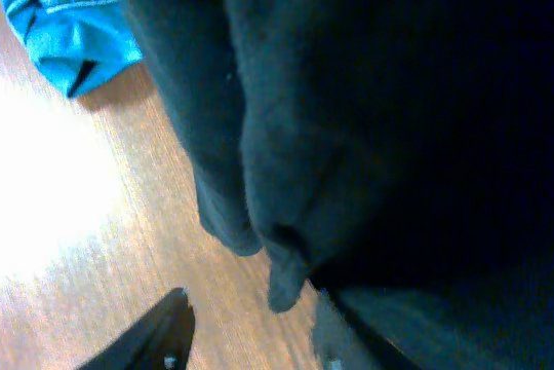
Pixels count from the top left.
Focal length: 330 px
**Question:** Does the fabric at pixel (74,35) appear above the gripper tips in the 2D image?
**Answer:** yes

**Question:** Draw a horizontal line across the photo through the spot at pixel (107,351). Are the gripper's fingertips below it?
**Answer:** no

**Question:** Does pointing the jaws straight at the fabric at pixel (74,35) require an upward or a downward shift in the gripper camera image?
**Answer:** up

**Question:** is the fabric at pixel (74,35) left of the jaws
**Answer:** yes

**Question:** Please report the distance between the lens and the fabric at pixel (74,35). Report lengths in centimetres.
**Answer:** around 30.0 cm

